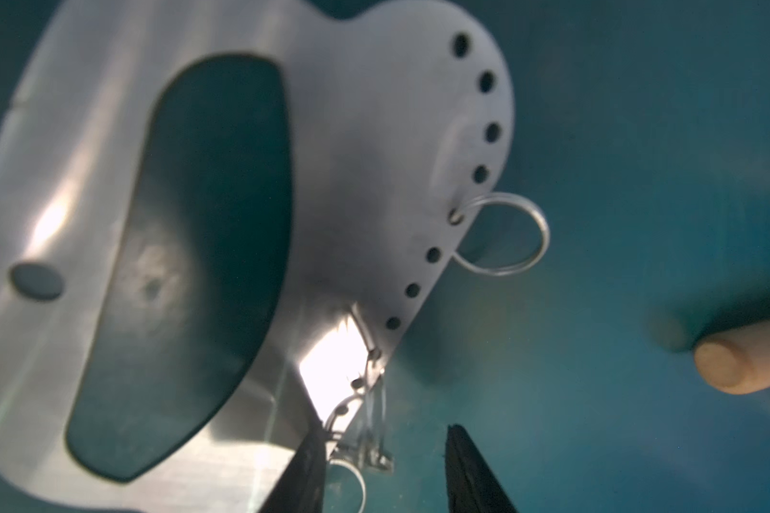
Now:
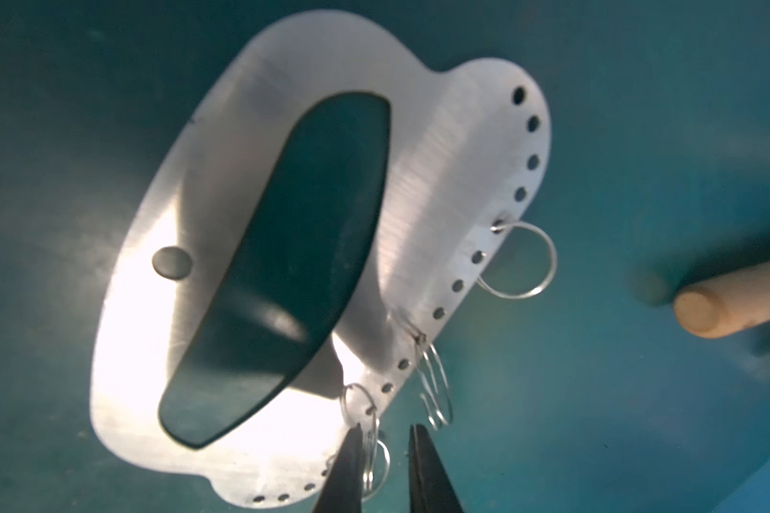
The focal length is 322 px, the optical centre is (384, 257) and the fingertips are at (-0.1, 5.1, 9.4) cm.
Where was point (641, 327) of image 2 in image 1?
[658, 372]
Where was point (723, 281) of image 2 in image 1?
[750, 334]
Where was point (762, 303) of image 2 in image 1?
out of view
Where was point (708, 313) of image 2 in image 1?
[732, 368]
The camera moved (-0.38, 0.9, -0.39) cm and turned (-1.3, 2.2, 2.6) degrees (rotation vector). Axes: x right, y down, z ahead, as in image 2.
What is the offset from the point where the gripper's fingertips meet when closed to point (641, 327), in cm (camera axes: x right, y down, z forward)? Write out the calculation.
Match in image 1: (658, 372)
Lens distortion: small, but non-square pixels can throw off triangulation
Depth ≈ 15.1 cm
Right of the camera ≈ 12.1 cm
Down from the camera ≈ 3.0 cm
Offset = (right, down, depth) - fingertips = (12.1, 3.0, 15.1) - (-0.1, 5.1, 9.4) = (12.2, -2.1, 5.7) cm
Would closing now pinch that exact spot? no
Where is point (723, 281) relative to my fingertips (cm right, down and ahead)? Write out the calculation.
Match in image 1: (750, 334)
Lens distortion: small, but non-square pixels can throw off triangulation
Depth ≈ 14.0 cm
Right of the camera ≈ 14.8 cm
Down from the camera ≈ 0.9 cm
Offset = (right, down, depth) - fingertips = (14.8, 0.9, 14.0) - (-0.1, 5.1, 9.4) = (14.9, -4.2, 4.6) cm
Would closing now pinch that exact spot? no
